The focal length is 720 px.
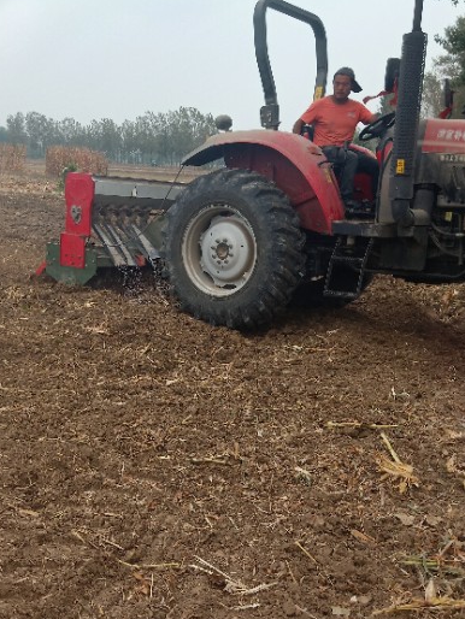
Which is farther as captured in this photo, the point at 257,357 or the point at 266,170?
the point at 266,170

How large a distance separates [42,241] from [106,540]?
7352 millimetres

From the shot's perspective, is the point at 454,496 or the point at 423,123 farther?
the point at 423,123

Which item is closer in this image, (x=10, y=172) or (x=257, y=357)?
(x=257, y=357)

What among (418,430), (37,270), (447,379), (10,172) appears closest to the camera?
(418,430)

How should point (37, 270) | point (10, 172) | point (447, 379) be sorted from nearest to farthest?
point (447, 379) → point (37, 270) → point (10, 172)

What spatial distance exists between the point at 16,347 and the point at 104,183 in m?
2.09

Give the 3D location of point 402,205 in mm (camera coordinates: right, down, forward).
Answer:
(1054, -643, 4627)

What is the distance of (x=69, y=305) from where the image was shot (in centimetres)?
557

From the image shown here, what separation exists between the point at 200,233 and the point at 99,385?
1.77m

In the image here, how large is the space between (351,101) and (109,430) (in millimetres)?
3284

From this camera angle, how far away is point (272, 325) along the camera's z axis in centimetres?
513

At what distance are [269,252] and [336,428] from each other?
1.64 metres

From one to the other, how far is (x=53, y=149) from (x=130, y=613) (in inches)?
1116

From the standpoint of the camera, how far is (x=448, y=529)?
2.68 m

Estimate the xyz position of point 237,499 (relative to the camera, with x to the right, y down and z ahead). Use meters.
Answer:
(0.02, 0.76, 2.85)

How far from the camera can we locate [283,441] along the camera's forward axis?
3.35 metres

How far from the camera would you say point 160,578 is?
92.1 inches

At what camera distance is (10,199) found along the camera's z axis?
1495cm

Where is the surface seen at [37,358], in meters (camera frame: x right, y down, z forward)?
(-1.20, 0.30, 4.38)

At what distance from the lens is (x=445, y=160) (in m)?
4.62

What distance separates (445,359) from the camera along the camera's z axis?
465 cm

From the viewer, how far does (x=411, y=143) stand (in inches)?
180
